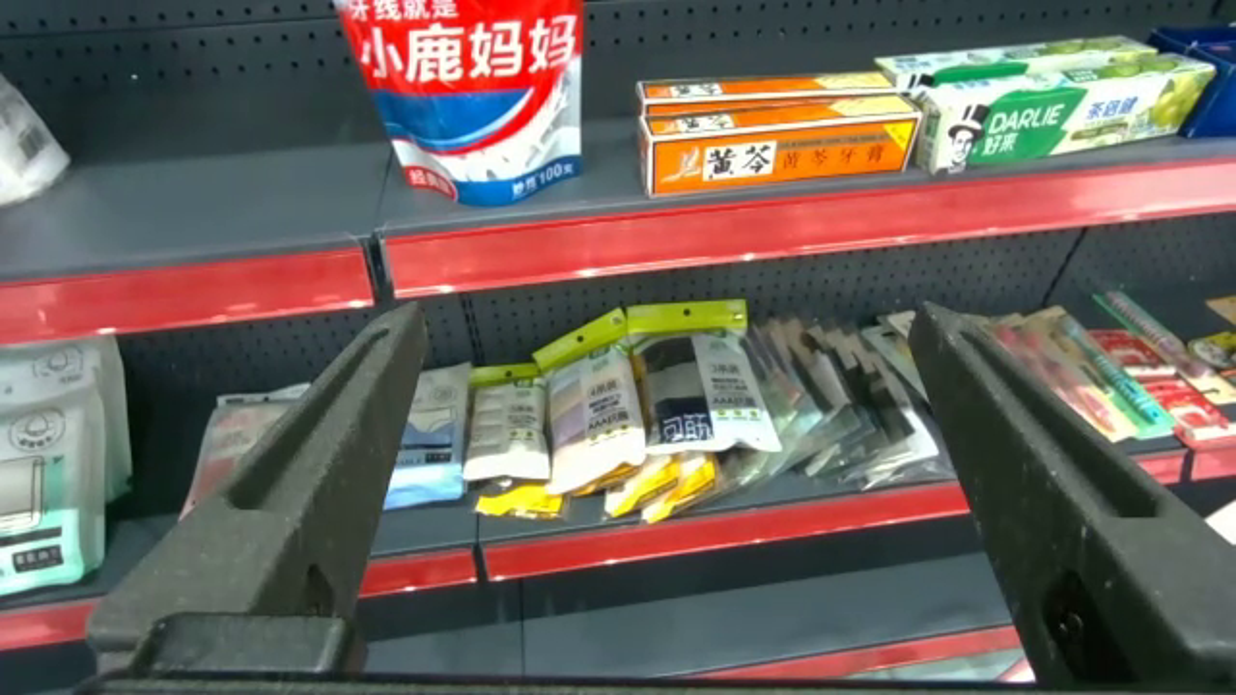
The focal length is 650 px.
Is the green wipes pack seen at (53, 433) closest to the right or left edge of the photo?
left

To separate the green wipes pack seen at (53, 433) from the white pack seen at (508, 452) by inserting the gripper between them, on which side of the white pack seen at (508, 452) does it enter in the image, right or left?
left

